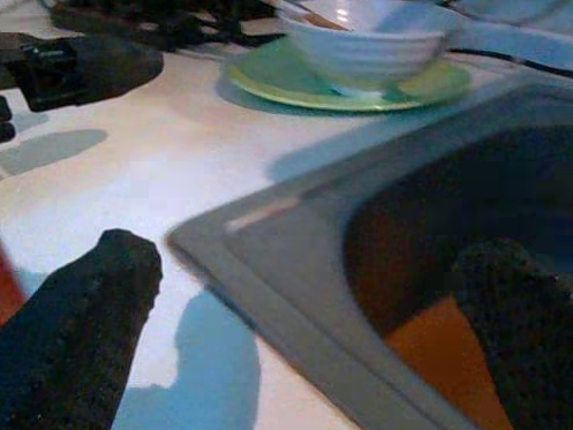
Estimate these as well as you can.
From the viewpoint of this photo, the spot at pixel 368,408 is 6.3in away.
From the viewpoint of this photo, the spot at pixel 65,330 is 2.5in away.
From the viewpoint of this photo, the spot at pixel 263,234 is 9.6in away.
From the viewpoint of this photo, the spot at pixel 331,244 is 9.5in away.
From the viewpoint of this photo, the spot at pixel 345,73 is 14.9in away.
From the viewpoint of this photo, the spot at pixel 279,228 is 9.8in away.
